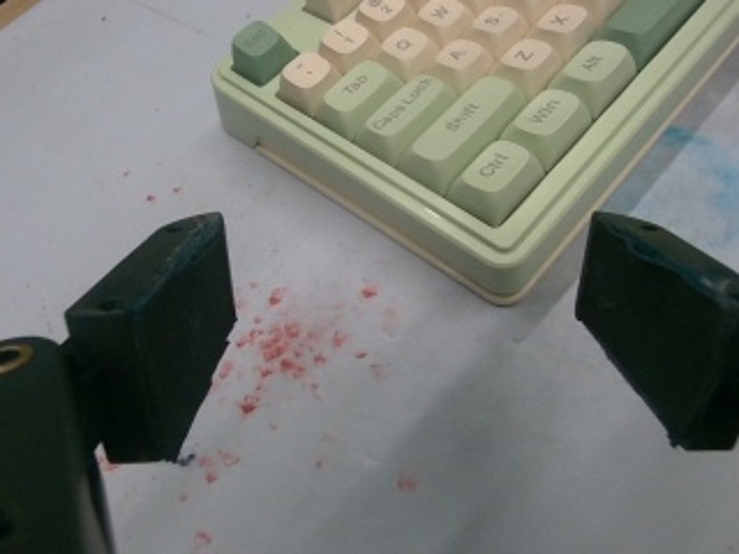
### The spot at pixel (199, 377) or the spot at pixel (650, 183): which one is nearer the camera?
spot at pixel (199, 377)

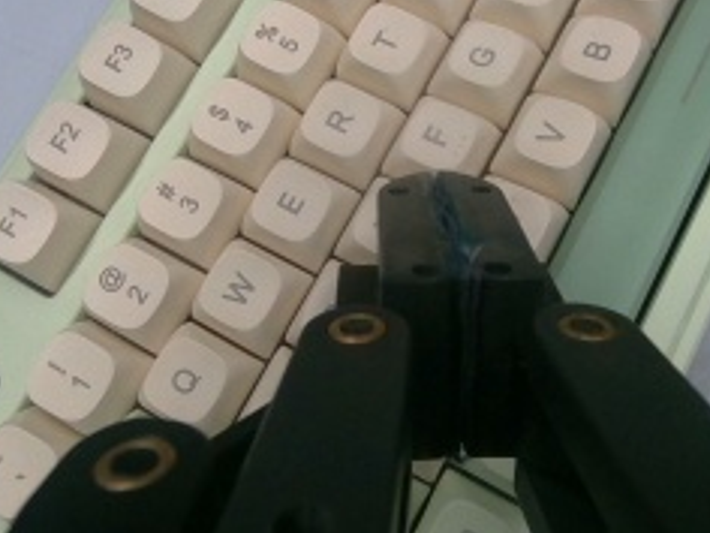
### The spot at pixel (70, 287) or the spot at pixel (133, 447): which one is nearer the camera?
spot at pixel (133, 447)

